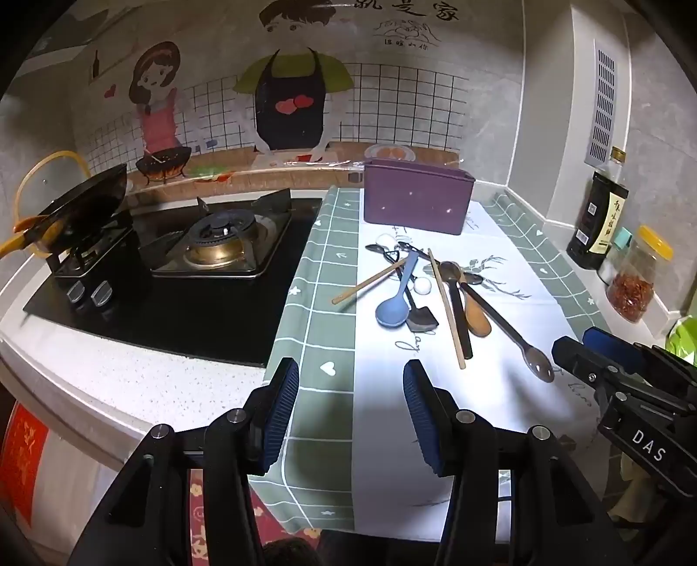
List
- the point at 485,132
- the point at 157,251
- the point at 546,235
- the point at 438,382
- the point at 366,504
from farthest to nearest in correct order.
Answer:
the point at 485,132 > the point at 546,235 > the point at 157,251 > the point at 438,382 > the point at 366,504

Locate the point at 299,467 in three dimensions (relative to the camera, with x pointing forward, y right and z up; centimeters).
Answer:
(16.3, -3.6, -12.6)

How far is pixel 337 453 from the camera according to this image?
0.571 ft

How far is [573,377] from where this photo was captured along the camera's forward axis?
0.217m

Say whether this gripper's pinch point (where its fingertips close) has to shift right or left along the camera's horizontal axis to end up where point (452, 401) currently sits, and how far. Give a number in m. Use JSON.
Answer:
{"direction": "right", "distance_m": 0.037}

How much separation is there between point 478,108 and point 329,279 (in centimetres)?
53.8

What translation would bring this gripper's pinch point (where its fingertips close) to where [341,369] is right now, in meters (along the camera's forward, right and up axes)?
(0.110, -0.007, -0.035)

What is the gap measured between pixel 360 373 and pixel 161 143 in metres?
0.771

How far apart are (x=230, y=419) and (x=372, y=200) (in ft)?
1.396

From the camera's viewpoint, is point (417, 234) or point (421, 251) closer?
point (421, 251)

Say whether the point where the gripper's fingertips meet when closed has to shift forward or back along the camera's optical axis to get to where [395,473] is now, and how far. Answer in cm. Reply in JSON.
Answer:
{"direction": "forward", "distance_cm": 3.4}

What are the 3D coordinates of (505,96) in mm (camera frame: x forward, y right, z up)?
(421, 370, 469)

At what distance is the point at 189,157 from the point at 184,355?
588 mm

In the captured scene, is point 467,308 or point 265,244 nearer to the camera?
point 467,308

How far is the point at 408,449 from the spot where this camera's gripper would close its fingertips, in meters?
0.109

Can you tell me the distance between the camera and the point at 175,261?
359 millimetres

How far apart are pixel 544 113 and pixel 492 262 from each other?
1.247ft

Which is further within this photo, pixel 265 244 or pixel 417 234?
pixel 417 234

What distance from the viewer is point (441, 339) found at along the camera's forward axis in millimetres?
270

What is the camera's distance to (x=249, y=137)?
1.747 feet

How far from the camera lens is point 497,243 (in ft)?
1.441

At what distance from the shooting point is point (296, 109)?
493 mm

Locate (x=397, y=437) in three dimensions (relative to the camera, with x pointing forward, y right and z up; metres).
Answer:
(0.188, 0.038, -0.113)

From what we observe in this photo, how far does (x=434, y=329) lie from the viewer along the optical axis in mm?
281

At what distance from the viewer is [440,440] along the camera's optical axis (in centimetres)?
6.7

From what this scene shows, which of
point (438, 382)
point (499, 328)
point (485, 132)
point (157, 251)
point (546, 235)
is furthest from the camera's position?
point (485, 132)

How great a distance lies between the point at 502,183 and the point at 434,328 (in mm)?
532
